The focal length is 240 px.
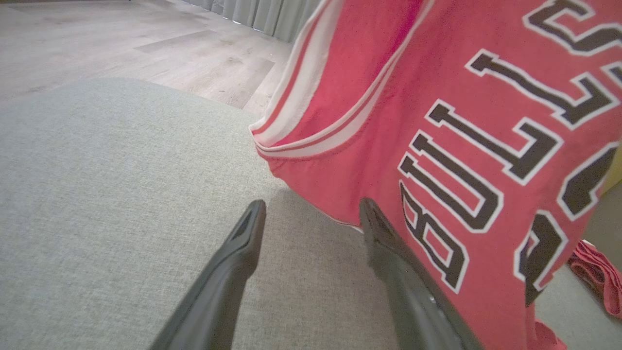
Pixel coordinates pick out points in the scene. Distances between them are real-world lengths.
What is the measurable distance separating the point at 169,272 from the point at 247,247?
0.12 meters

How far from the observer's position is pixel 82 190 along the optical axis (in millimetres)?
182

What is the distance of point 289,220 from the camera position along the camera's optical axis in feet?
0.75

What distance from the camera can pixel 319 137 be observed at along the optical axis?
0.16 m

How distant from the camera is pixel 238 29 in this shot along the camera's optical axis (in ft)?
8.95

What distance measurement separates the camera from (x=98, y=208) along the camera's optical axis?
17.5cm

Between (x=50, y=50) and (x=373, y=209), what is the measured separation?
163.8 centimetres

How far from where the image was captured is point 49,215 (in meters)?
0.16

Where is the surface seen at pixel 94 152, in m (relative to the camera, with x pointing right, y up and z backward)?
(-0.203, 0.031, -0.215)

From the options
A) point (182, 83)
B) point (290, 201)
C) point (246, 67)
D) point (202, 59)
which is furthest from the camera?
point (246, 67)

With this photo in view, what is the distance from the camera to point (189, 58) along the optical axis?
1.50m

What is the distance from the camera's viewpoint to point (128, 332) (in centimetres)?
13.0

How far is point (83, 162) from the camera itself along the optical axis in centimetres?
20.3

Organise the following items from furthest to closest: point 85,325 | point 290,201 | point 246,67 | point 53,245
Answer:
1. point 246,67
2. point 290,201
3. point 53,245
4. point 85,325

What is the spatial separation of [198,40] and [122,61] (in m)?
0.90

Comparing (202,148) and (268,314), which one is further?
(202,148)

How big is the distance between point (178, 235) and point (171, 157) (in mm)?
100

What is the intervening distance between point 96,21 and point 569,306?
2401 millimetres

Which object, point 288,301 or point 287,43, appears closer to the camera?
point 288,301

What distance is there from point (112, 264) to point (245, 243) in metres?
0.13

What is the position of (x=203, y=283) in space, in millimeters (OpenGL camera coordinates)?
(-31, -28, -68)

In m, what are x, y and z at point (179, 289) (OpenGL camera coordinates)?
(-0.088, -0.069, -0.156)
